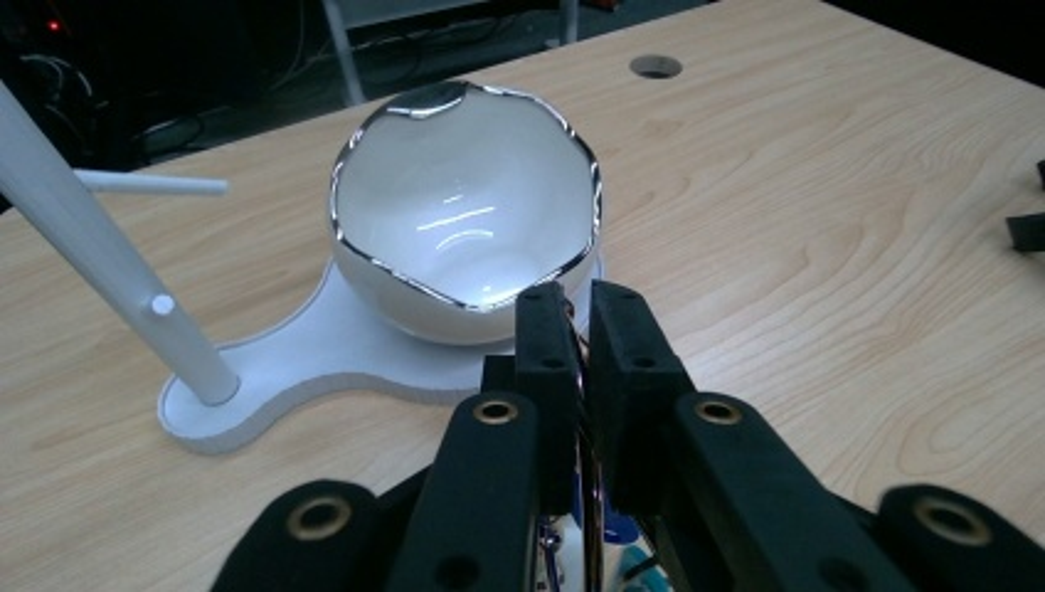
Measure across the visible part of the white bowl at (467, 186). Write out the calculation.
True size ~ 12.8 cm
Edges: (465, 82), (465, 344)
Size in the image = 344 - 82 = 262 px
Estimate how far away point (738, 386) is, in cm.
28.1
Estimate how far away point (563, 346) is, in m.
0.086
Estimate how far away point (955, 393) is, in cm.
27.5
